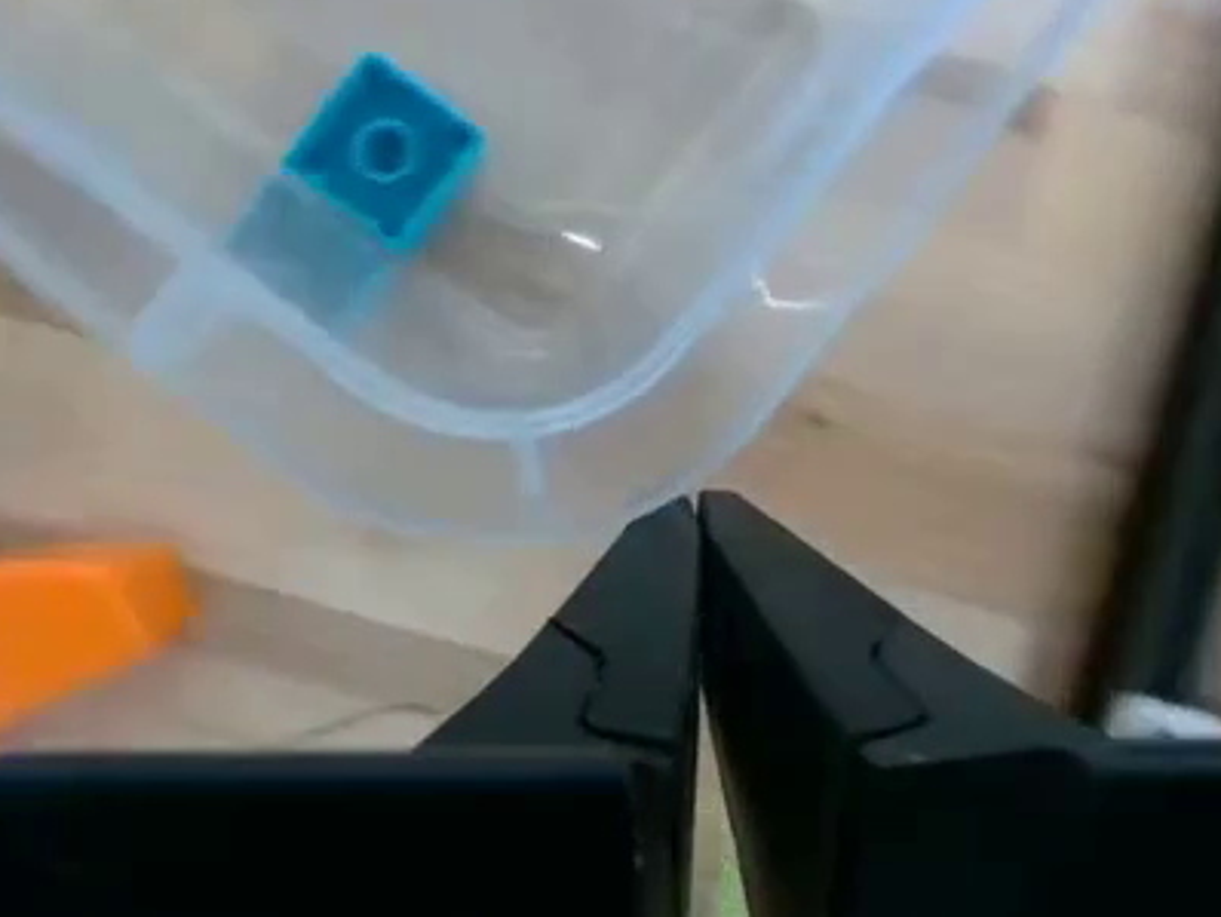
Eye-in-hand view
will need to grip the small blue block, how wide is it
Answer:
1.3 inches.
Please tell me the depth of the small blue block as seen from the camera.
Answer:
8.7 inches.
